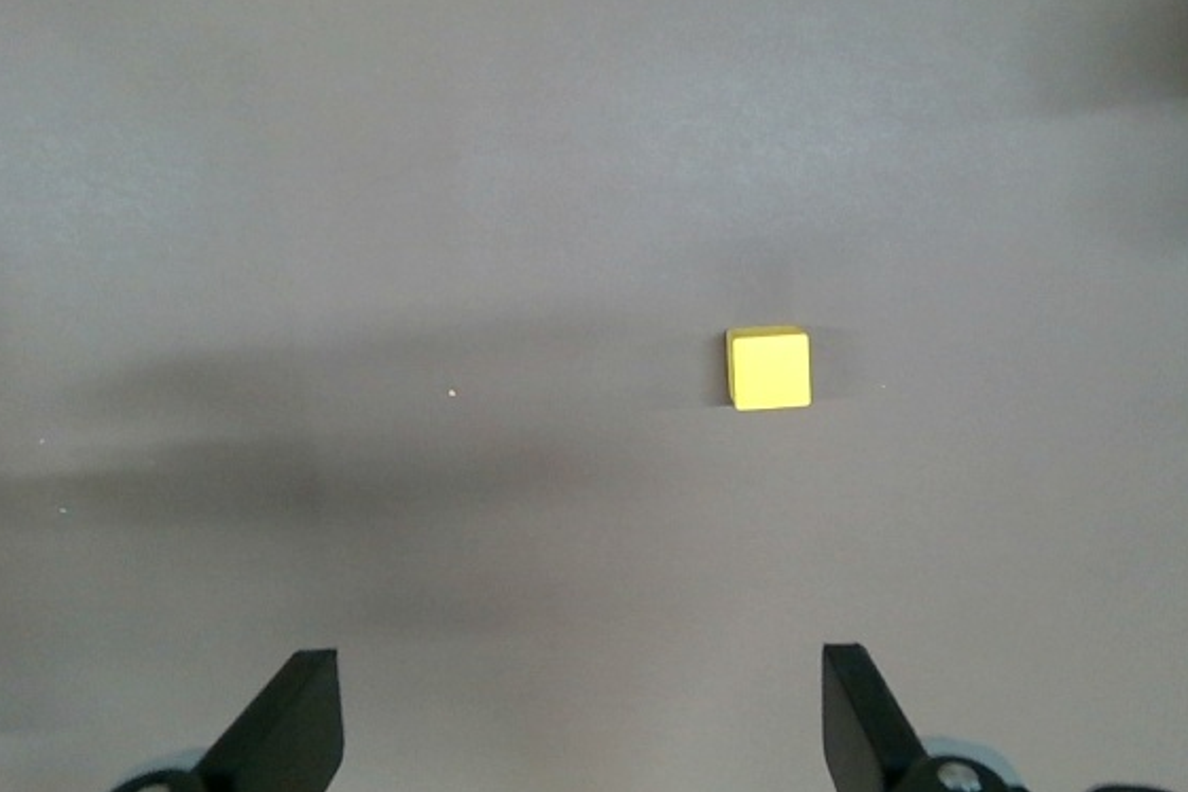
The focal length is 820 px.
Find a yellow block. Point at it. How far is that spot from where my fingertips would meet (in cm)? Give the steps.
Where the fingertips would meet: pixel (582, 661), depth ≈ 16.4 cm
Yellow block: pixel (769, 358), depth ≈ 54.3 cm
Forward = object depth − fingertip depth = 54.3 − 16.4 = 37.9 cm
Right of the fingertips ≈ 9.9 cm
Down from the fingertips ≈ -6.3 cm
Distance = √(forward² + right² + down²) = √(37.9² + 9.9² + (-6.3)²) = 39.7 cm
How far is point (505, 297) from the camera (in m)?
0.585
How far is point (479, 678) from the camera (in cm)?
63.8
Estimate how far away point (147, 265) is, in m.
0.584
